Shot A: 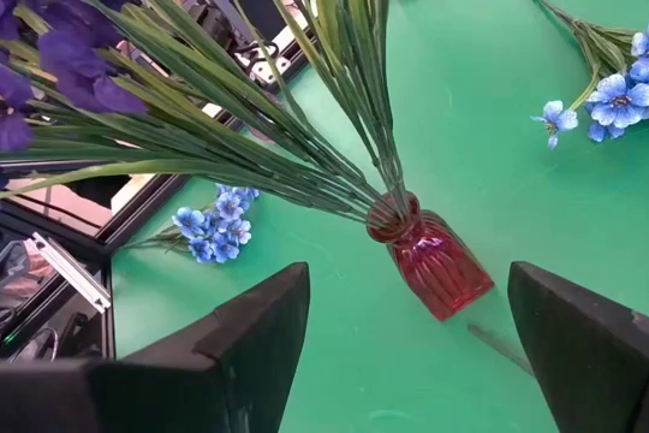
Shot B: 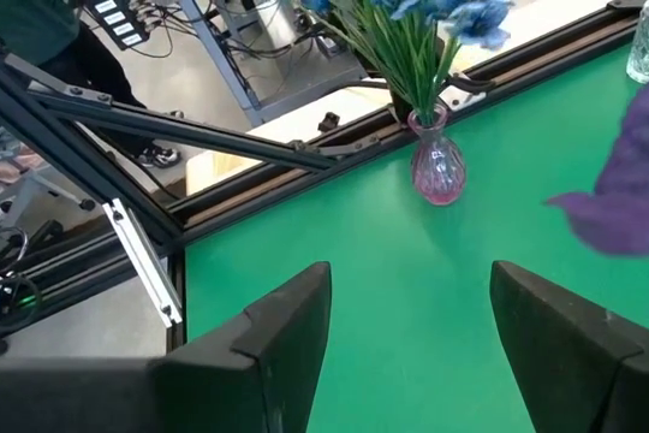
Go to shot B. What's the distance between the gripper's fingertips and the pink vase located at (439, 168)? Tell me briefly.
Close to 29.8 centimetres.
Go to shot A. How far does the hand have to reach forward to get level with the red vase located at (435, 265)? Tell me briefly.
About 13.8 centimetres.
